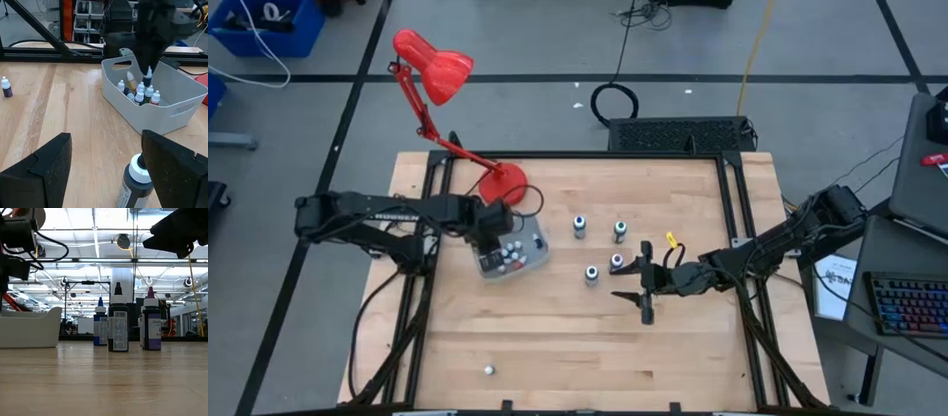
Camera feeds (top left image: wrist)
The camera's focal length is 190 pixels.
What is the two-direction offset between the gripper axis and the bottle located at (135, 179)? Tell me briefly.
Go 3.6 cm right and 8.3 cm down.
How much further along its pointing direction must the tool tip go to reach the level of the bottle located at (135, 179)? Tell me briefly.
5.6 cm more.
